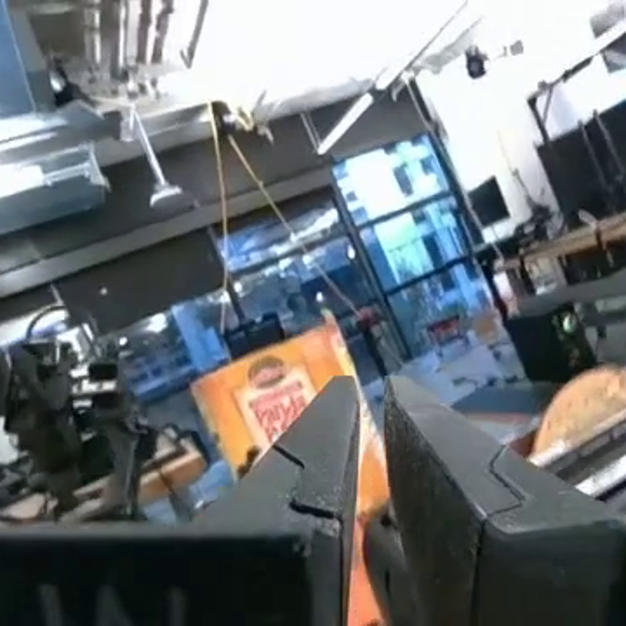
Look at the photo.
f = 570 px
Lateral offset direction of the bagel relative to the TCP: left or right? Right.
Advance the TCP 40 centimeters along its approach direction: would it remain short of the bagel? Reply YES or NO. NO.
